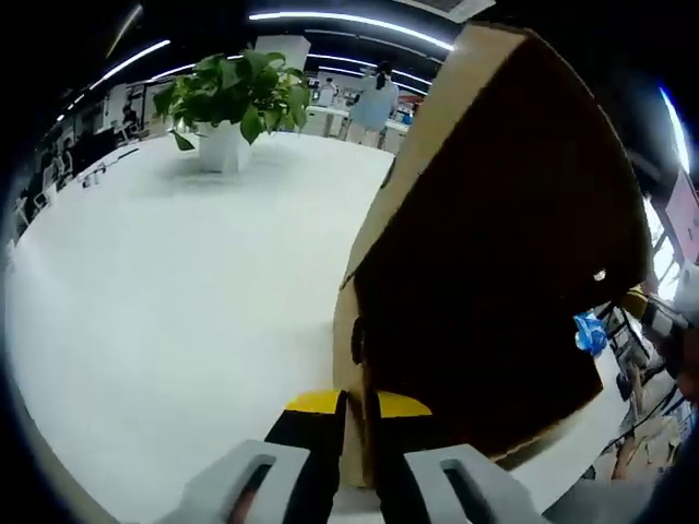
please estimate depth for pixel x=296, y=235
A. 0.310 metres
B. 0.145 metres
A
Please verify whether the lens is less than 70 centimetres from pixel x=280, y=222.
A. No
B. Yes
B
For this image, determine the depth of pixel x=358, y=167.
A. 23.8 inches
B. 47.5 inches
A
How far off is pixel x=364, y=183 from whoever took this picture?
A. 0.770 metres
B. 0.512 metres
B
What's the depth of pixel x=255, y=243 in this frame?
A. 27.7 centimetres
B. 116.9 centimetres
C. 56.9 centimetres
A
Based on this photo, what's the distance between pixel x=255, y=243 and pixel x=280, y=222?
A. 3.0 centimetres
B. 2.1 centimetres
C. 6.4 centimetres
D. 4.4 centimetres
C
